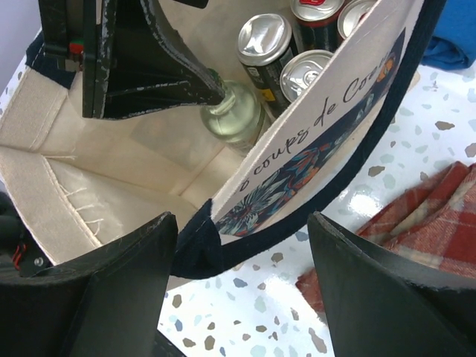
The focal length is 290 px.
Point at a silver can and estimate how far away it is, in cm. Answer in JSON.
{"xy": [306, 66], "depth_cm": 25.3}
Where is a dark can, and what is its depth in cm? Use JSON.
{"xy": [266, 47], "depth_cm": 26.6}
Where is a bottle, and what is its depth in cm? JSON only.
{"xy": [239, 120], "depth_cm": 29.7}
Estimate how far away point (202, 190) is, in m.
0.421
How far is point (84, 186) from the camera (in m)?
0.225
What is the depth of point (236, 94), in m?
0.284
